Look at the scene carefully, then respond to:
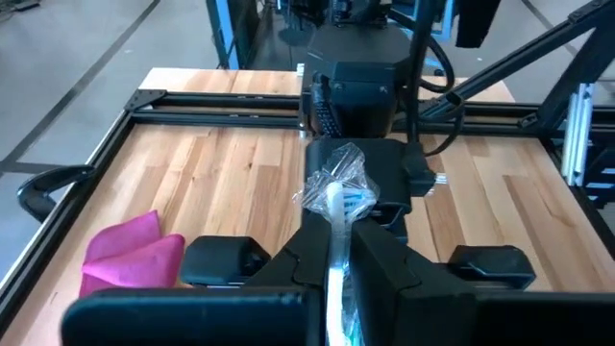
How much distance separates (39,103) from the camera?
2.158 metres

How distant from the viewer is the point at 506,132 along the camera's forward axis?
1.821 feet

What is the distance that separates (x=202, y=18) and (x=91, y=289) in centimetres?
323.4

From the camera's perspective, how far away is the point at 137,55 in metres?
2.594

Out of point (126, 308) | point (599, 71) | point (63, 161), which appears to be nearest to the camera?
point (126, 308)

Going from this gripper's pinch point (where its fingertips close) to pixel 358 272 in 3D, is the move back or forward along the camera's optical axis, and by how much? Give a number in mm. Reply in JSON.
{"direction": "back", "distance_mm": 26}

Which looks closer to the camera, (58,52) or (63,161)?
(63,161)

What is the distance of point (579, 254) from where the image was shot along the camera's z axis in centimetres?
40.9

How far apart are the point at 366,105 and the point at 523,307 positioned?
0.559 feet

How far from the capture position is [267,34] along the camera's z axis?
7.940ft

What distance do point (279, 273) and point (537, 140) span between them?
0.647 m

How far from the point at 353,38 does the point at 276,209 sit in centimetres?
29.5

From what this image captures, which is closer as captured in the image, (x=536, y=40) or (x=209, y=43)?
(x=536, y=40)

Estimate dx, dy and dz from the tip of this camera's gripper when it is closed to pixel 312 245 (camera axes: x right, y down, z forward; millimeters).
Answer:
(-9, -2, -32)

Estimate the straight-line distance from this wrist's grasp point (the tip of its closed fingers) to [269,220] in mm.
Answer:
346

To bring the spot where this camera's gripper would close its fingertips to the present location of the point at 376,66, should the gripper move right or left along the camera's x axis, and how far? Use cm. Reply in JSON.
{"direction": "right", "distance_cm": 2.9}

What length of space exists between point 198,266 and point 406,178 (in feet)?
0.400

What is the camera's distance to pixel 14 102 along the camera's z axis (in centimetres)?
216.8

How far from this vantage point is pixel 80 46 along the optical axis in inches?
106.28

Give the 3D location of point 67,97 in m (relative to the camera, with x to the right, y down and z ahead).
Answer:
(-1.734, -0.564, 2.208)

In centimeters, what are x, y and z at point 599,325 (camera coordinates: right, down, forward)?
(3.3, 1.7, 3.6)

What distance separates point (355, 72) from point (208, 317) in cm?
17.4

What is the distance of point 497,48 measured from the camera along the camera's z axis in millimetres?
2523

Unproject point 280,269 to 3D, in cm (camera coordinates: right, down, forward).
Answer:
(-0.6, 2.0, 6.5)

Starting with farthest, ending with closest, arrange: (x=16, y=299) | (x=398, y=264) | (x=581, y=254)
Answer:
(x=581, y=254) > (x=16, y=299) > (x=398, y=264)

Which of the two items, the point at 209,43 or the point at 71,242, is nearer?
the point at 71,242

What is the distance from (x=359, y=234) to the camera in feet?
0.276
